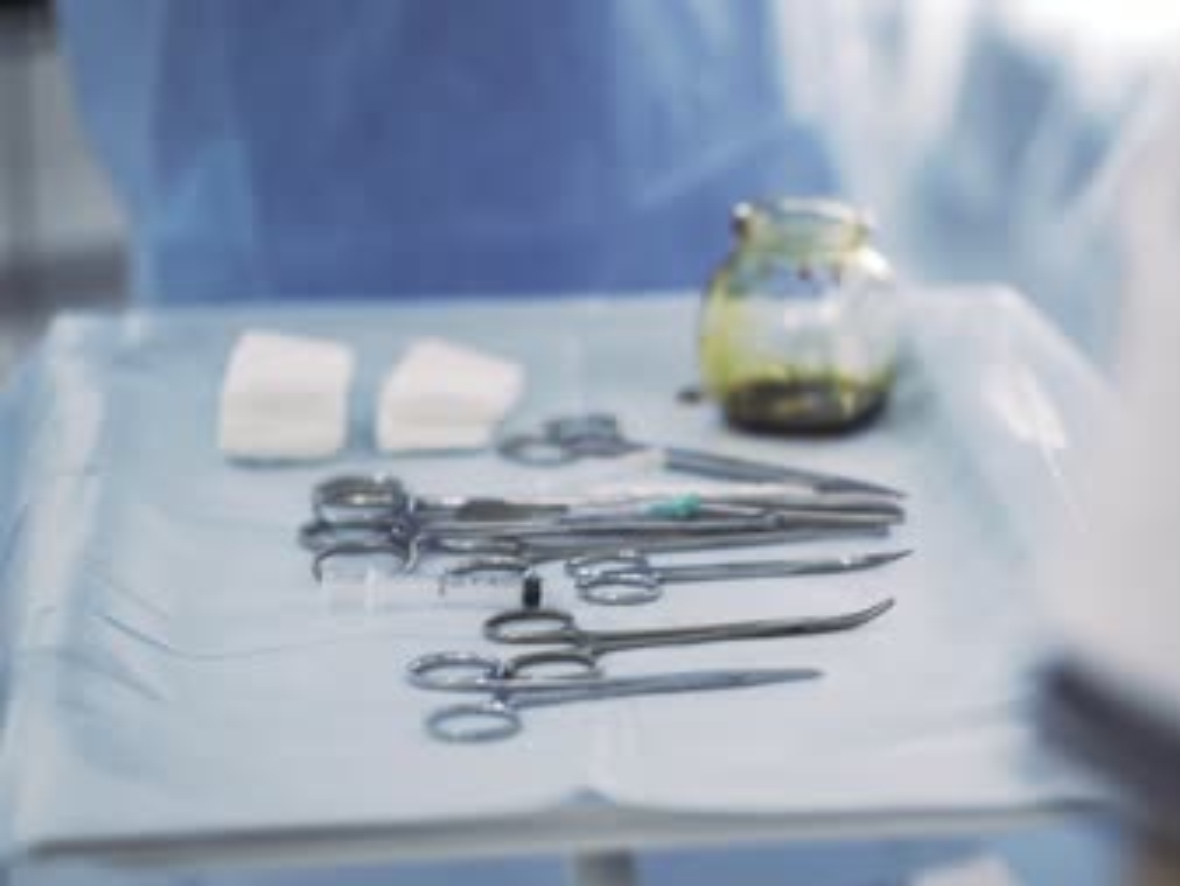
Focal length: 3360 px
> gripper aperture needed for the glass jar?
3 inches
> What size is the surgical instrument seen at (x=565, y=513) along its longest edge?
8 inches
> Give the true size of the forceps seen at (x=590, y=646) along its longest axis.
6 inches
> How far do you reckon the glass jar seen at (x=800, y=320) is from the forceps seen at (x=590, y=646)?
9 inches
